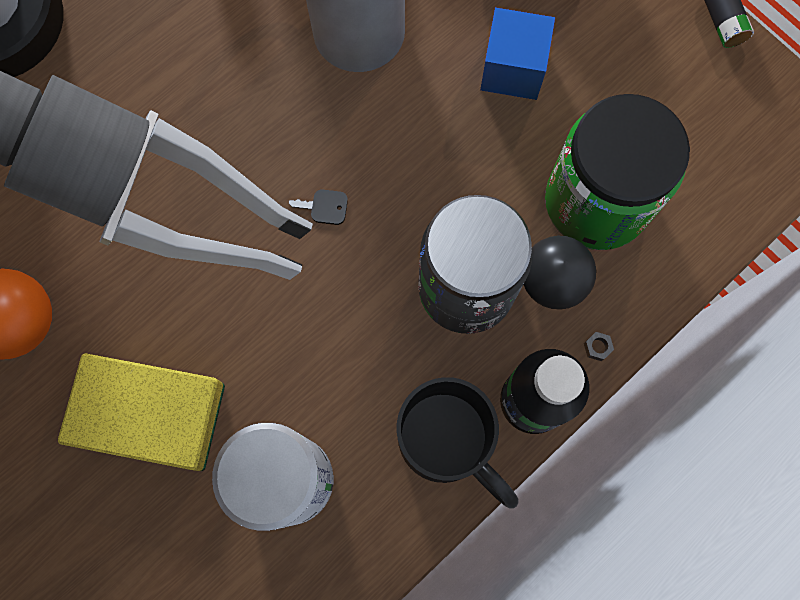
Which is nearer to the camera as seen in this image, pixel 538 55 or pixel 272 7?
pixel 538 55

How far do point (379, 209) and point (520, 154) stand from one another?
4.99 inches

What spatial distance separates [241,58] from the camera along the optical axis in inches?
28.38

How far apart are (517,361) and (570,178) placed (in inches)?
5.95

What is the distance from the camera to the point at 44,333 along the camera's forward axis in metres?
0.64

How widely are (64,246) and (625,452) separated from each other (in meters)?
0.49

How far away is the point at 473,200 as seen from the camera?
0.56 metres

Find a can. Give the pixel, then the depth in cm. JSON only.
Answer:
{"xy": [271, 477], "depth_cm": 51.9}

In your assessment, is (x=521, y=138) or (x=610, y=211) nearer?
(x=610, y=211)

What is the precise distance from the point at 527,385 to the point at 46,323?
1.196ft

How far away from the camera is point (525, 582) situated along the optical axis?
1.858 ft

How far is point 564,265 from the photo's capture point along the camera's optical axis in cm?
61.6

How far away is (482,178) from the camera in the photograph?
0.69 m

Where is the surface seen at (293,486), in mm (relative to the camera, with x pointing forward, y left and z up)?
(518, 66, -115)

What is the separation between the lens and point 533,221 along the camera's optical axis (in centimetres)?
68.4

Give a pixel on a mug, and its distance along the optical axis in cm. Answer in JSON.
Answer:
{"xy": [452, 435], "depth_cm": 64.1}

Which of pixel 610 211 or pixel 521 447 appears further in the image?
pixel 521 447

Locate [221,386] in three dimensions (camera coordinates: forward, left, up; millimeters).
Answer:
(643, 137, -66)

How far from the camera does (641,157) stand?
1.893ft
